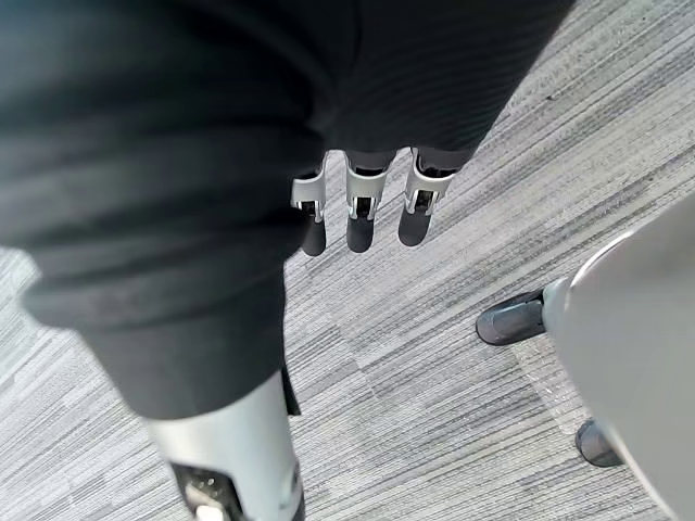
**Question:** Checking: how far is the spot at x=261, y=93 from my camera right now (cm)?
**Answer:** ~4 centimeters

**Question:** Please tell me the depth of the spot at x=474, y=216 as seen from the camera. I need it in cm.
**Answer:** ~58 centimeters

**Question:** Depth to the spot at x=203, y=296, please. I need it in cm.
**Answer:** ~5 centimeters

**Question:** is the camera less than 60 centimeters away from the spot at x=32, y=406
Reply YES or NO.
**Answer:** NO

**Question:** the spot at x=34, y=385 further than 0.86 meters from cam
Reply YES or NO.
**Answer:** YES

